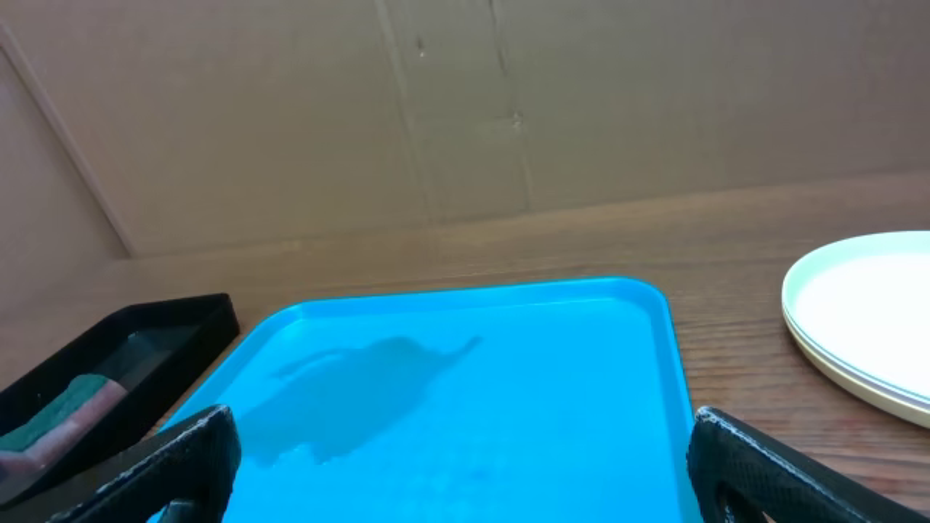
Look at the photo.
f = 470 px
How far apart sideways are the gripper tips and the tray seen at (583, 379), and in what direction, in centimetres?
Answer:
Right by 8.8 centimetres
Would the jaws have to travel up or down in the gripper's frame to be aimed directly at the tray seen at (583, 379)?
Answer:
Down
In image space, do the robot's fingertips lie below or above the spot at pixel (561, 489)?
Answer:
Above
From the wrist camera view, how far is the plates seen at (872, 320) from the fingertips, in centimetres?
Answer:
Approx. 35.4 centimetres
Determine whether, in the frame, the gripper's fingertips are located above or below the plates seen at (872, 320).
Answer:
Below
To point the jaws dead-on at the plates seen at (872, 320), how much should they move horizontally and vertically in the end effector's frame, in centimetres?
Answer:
Right by 27.6 centimetres, down by 9.7 centimetres
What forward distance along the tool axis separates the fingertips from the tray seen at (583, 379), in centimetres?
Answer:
Approx. 20.5 centimetres
